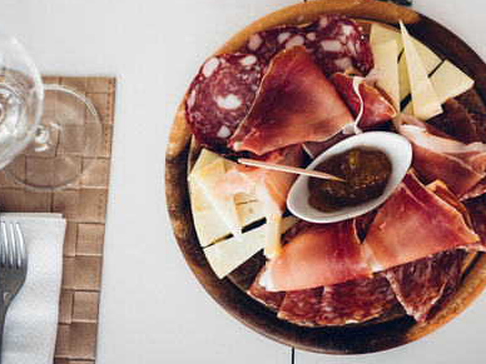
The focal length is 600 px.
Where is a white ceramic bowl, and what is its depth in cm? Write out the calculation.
Position in the image: (342, 146)
Endpoints: (293, 213), (408, 141)
Apparent size = √((408 − 293)² + (213 − 141)²) = 136 px
Real size ≈ 9.6 cm
Distance from the camera = focal length × real size / apparent size = 600 × 9.6 / 136 = 42.4 cm
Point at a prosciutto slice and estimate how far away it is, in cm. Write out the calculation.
Position in the image: (291, 106)
Endpoints: (234, 150), (325, 76)
Apparent size = √((325 − 234)² + (150 − 76)²) = 117 px
Real size ≈ 8.6 cm
Distance from the camera = focal length × real size / apparent size = 600 × 8.6 / 117 = 44.1 cm
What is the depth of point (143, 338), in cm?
51.1
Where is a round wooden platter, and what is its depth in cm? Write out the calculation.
Position in the image: (393, 318)
Endpoints: (256, 330), (456, 38)
Apparent size = √((456 − 256)² + (330 − 38)²) = 354 px
Real size ≈ 28.4 cm
Distance from the camera = focal length × real size / apparent size = 600 × 28.4 / 354 = 48.1 cm
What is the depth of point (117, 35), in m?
0.536
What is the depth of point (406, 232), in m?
0.433
